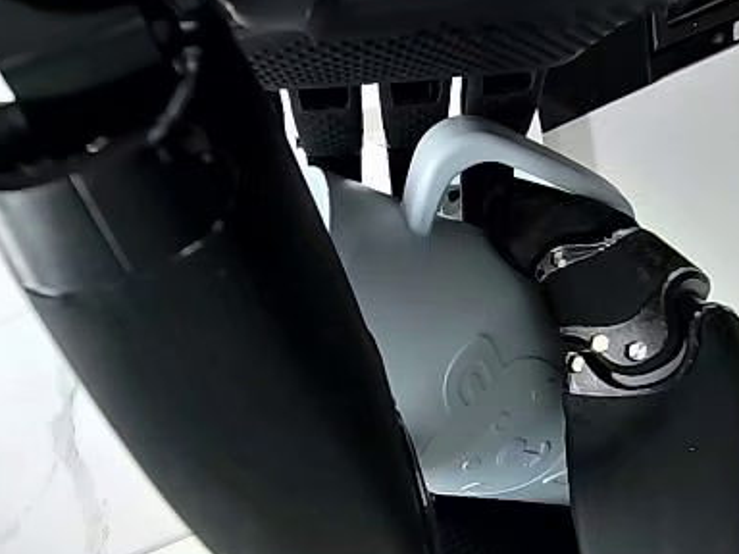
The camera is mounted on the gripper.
[request] Find the distance between the spot at pixel (301,416) and the spot at pixel (720,164). I need it in cm. Round it. Digits only.
[reply] 60
[request] Tell me how far into the scene the spot at pixel (699,435) sits, measured from the camera. I need it in cm. Round it. Digits only.
[reply] 11
[request] The spot at pixel (460,329) or the spot at pixel (264,24): which one is nearer the camera?
[reply] spot at pixel (264,24)
[request] How far away from the viewer does the spot at pixel (458,326) sit (cm)? Round it. Digits only.
[reply] 13
[request] Straight-line distance, the spot at pixel (684,520) to the spot at pixel (460,329) (cm)? Round it. Digits only.
[reply] 6
